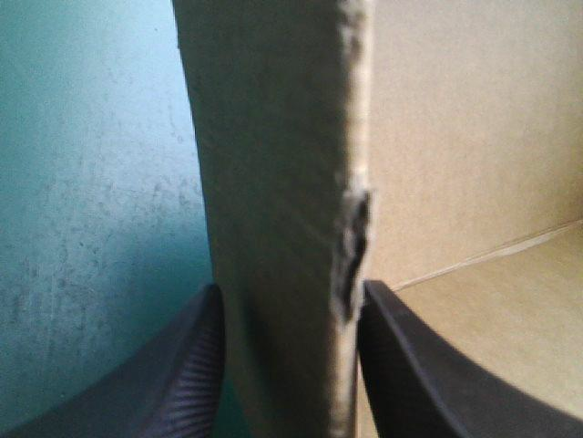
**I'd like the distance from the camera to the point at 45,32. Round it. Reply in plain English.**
The depth of the point at 45,32 is 14 inches.

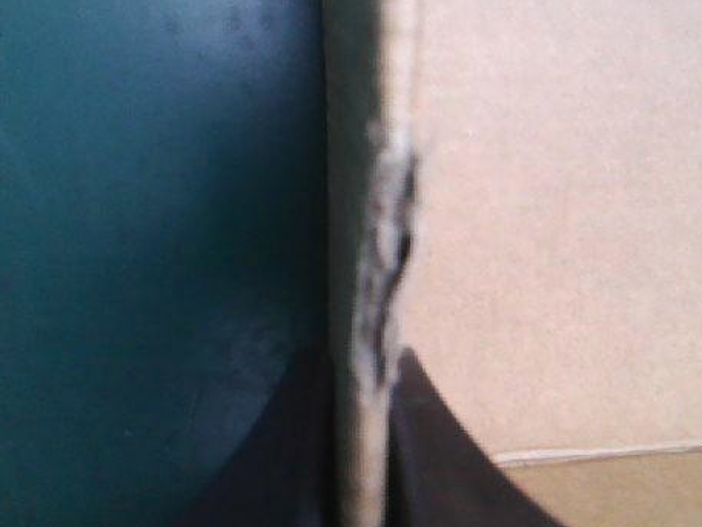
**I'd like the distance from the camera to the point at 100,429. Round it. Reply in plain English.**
The depth of the point at 100,429 is 7 inches.

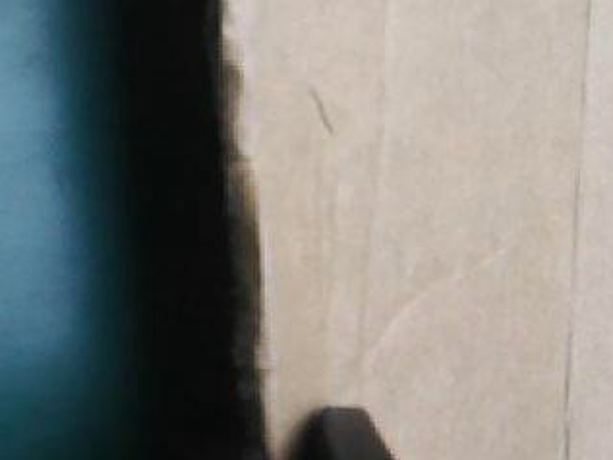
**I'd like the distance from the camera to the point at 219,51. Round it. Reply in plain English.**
The depth of the point at 219,51 is 5 inches.

